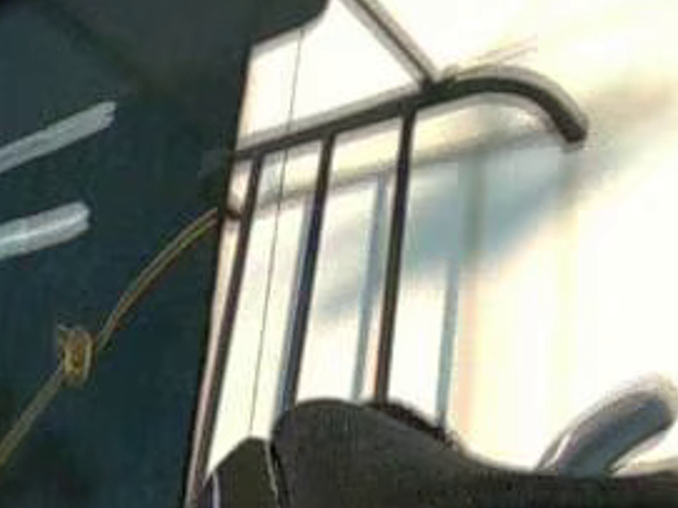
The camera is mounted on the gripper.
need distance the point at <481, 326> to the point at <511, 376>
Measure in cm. 7.5 cm
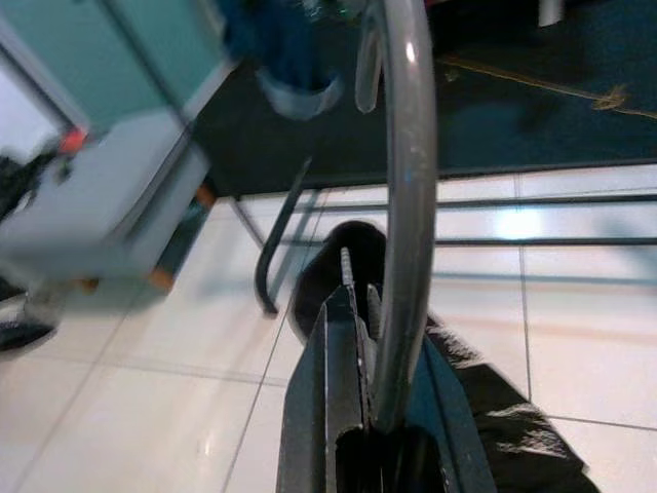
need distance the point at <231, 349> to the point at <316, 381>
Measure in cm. 94.6 cm
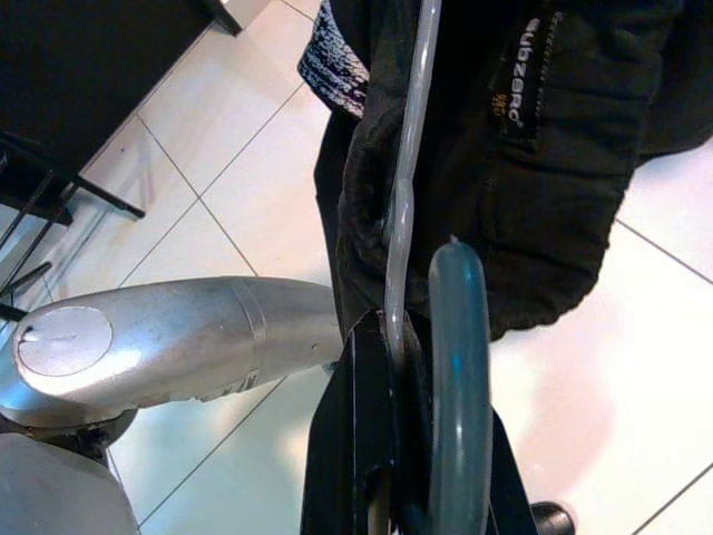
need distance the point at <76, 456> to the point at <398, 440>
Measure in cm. 27.5 cm
